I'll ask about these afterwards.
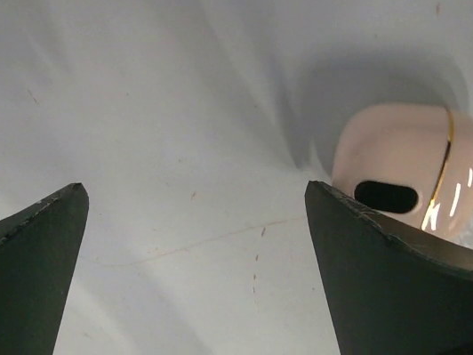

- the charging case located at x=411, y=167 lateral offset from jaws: Right 0.068m.
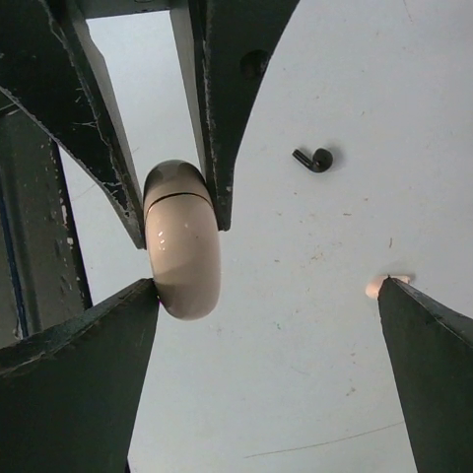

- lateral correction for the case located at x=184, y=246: Left.
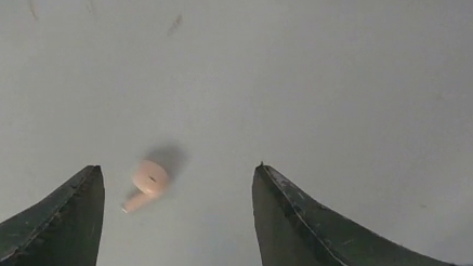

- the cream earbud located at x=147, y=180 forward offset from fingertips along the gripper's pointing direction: 0.045m.
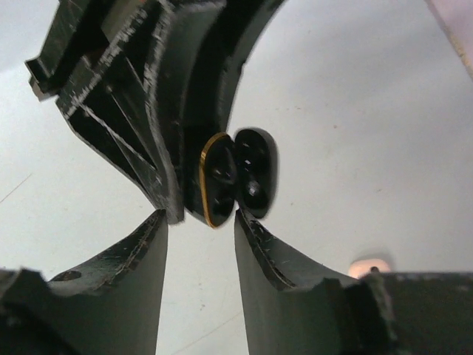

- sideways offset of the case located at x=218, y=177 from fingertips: Right 0.008m.
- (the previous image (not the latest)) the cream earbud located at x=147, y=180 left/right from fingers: Left 0.016m.
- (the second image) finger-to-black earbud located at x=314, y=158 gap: 0.182m.
